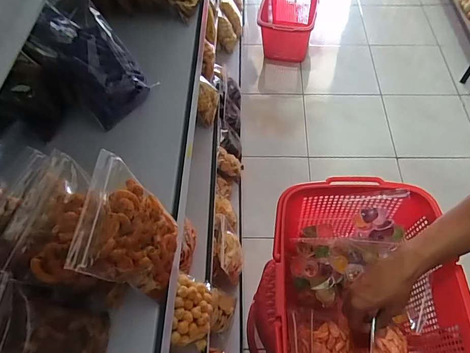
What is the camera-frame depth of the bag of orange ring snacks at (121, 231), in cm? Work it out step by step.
Opposite edges: (120, 157), (82, 274)
Physical size across the line of sight ~ 11.9 cm
Size in the image = sqrt((120 - 82)**2 + (274 - 157)**2) = 123 px
Focal length ~ 330 px
Distance from the camera = focal length * physical size / size in the image = 330 * 11.9 / 123 = 31.9 cm
